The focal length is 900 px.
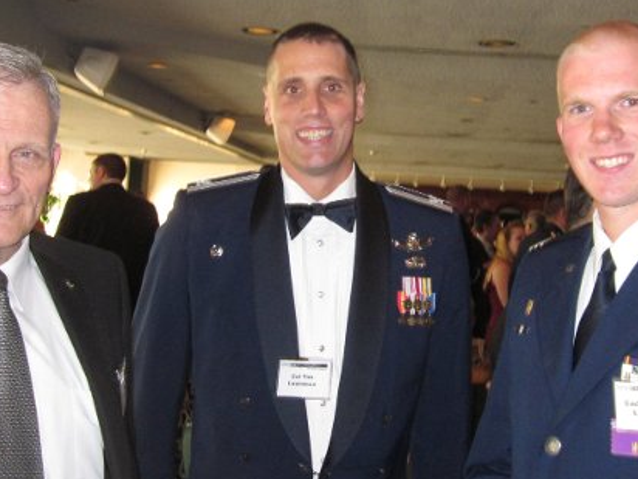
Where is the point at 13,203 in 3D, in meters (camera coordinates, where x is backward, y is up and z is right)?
(-1.44, 0.06, -0.49)

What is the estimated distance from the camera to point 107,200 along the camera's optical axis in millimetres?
5430

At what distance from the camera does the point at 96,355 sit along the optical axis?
1.59 meters

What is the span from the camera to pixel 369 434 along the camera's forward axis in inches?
75.0

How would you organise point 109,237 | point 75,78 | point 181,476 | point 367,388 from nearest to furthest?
point 367,388
point 181,476
point 109,237
point 75,78

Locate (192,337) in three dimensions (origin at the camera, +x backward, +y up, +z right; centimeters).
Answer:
(-202, -22, -28)

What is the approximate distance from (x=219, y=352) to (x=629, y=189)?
92 centimetres

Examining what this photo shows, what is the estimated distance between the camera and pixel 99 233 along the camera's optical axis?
17.6 feet

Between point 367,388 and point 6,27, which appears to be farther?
point 6,27

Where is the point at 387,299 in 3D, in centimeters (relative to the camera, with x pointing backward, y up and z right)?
(-198, -13, 15)

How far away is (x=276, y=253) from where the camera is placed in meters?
1.98

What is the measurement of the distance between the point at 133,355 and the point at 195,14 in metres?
5.00

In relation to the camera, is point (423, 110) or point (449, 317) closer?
point (449, 317)

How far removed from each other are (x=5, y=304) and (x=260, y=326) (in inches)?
24.6

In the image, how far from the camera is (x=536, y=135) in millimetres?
12804

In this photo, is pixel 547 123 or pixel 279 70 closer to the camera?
pixel 279 70

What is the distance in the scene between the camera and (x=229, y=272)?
2.01m

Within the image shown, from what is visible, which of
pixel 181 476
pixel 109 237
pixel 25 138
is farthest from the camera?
pixel 109 237

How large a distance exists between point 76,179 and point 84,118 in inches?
242

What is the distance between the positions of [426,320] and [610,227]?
545 millimetres

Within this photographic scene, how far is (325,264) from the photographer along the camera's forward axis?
2013mm

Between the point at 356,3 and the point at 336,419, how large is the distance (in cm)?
450

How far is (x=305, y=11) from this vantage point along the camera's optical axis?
245 inches
